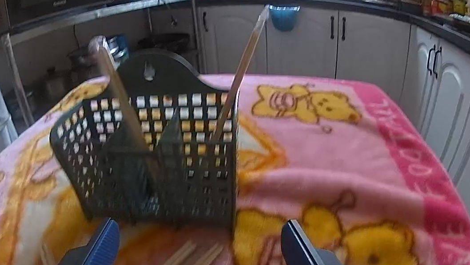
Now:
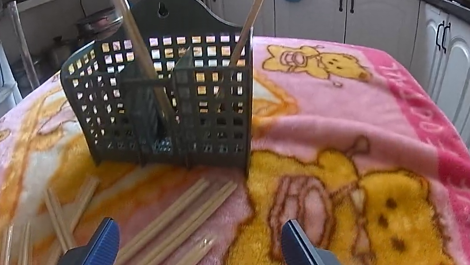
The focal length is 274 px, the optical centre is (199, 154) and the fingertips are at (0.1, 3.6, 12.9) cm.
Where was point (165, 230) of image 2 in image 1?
out of view
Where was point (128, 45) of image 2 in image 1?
[115, 104]
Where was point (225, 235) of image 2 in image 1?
out of view
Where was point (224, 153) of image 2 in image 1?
[210, 216]
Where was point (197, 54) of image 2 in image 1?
[184, 118]
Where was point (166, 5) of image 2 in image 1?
[152, 65]
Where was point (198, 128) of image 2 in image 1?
[185, 194]
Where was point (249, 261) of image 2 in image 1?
out of view
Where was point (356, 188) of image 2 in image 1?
[340, 245]
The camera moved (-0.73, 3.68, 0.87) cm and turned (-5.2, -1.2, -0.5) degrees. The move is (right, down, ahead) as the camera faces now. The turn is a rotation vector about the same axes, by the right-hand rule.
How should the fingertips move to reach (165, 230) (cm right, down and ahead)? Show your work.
In image 1: out of view, so can't triangulate
Depth ≈ 21.6 cm
Right of the camera ≈ -2.8 cm
Down from the camera ≈ 6.2 cm
Offset = (right, down, depth) - fingertips = (-2.8, 6.2, 21.6) - (0.1, 3.6, 12.9) = (-2.9, 2.6, 8.7) cm
Would closing now pinch that exact spot? no
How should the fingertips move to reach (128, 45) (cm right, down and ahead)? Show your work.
In image 1: (115, 104)
Lens distortion: too large to triangulate
Depth ≈ 27.6 cm
Right of the camera ≈ -7.9 cm
Down from the camera ≈ -11.9 cm
Offset = (right, down, depth) - fingertips = (-7.9, -11.9, 27.6) - (0.1, 3.6, 12.9) = (-8.0, -15.5, 14.7) cm
Would closing now pinch that exact spot? no
